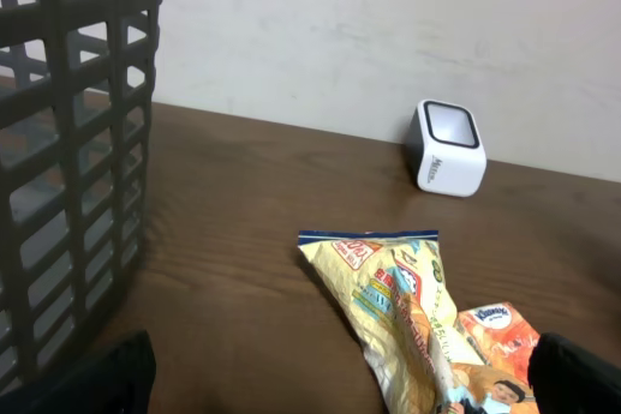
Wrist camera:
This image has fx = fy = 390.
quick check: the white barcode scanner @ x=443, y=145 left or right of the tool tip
right
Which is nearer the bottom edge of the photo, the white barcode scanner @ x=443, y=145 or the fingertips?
the fingertips
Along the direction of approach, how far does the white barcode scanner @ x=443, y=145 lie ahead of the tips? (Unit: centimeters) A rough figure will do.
41
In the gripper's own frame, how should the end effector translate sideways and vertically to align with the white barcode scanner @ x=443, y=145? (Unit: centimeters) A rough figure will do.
13 right and 6 down
